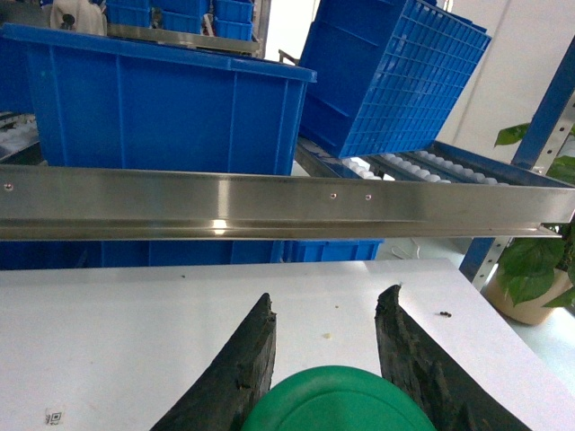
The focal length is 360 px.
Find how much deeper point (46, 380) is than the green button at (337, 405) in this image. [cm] 31.9 cm.
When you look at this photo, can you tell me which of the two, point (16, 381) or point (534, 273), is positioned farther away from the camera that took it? Point (534, 273).
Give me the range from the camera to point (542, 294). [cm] 138.5 cm.
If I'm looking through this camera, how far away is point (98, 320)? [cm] 46.2 cm.
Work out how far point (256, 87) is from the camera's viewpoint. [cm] 45.8 cm.
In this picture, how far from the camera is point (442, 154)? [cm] 96.5 cm.
